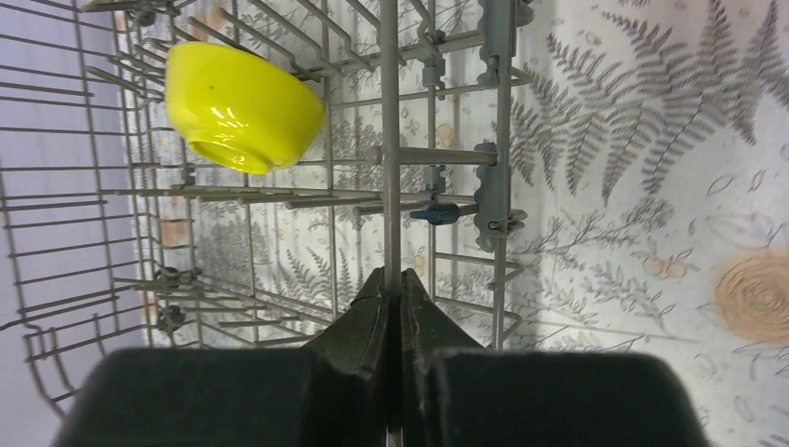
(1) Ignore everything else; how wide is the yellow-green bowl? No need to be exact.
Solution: 10 cm
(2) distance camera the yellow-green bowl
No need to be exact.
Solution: 26 cm
